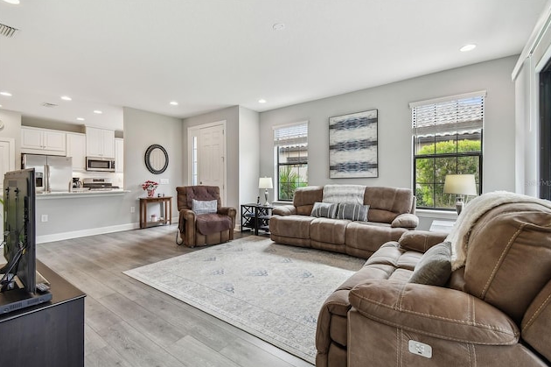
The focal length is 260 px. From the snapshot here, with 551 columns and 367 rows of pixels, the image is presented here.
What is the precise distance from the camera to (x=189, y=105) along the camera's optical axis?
549 cm

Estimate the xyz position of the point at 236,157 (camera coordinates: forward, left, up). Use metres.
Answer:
(5.48, 0.81, 0.55)

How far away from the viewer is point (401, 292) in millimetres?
1096

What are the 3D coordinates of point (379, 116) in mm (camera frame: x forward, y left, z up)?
(4369, -1732, 1110)

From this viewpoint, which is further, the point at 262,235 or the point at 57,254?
the point at 262,235

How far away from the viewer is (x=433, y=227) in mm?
3223

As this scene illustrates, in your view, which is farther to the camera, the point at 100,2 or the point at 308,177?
the point at 308,177

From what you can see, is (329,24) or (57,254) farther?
(57,254)

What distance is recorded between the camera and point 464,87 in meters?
3.62

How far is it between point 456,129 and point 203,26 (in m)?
3.57

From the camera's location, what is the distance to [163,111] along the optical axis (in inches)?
236

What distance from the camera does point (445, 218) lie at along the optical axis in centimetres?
381

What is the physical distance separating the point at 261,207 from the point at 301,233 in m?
1.21

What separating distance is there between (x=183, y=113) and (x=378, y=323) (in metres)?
6.14

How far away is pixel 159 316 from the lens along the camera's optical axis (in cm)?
208

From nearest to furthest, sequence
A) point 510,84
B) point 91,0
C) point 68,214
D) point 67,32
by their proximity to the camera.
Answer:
point 91,0 < point 67,32 < point 510,84 < point 68,214

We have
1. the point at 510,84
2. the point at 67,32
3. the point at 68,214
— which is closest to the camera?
the point at 67,32

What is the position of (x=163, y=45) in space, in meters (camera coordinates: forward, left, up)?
(2.96, 1.27, 1.56)

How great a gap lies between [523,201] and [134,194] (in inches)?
245

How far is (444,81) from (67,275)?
5485 millimetres

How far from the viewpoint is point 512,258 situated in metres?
0.95

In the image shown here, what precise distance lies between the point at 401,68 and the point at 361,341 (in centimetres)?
369

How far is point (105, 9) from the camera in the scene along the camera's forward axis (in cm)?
233
